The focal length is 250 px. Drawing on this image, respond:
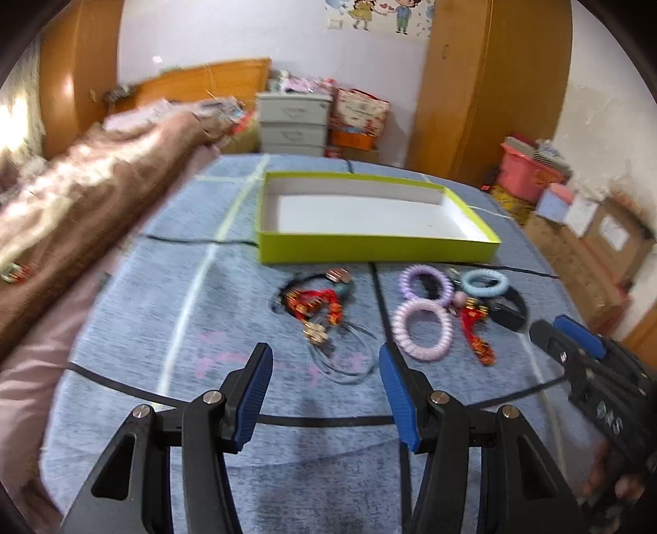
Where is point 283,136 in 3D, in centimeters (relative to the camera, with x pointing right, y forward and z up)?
(-23.0, 123.1, 81.5)

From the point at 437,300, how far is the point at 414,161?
1.61 m

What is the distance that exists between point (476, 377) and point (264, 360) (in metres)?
0.16

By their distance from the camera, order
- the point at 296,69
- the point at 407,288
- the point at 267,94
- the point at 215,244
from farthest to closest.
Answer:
the point at 296,69 > the point at 267,94 > the point at 215,244 > the point at 407,288

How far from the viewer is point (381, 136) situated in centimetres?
161.6

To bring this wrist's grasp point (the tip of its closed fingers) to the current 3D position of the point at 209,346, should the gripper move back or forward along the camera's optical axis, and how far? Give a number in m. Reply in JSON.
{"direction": "forward", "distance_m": 0.030}

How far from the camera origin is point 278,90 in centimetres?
135.2

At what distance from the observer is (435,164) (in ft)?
3.86

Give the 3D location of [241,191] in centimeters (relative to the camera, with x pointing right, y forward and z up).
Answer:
(-11.7, 32.5, 12.9)

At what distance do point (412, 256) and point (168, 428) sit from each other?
0.796 feet

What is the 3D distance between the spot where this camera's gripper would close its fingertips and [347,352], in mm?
47

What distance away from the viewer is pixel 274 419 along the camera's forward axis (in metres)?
0.13

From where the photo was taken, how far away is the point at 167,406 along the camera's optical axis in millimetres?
124

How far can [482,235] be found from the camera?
0.933 ft

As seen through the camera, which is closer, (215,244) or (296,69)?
(215,244)

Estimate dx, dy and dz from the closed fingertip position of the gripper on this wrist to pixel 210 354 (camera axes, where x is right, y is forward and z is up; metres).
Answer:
(-0.078, 0.026, -0.014)

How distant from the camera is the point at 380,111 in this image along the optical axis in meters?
1.35

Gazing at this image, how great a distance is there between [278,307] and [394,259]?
0.406 ft

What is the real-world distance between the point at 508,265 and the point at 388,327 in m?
0.23

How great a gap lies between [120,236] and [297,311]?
1.553 ft

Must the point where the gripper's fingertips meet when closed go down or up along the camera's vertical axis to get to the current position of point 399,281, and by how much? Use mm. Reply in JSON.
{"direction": "up", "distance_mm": 36}

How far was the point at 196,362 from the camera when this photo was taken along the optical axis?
15.0 cm

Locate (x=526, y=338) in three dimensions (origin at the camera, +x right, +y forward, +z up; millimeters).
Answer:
(209, 196, -57)

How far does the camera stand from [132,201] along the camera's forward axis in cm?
43.1

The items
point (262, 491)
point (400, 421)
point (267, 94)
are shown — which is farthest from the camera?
point (267, 94)

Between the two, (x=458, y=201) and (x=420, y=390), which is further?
(x=458, y=201)

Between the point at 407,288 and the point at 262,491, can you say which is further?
the point at 407,288
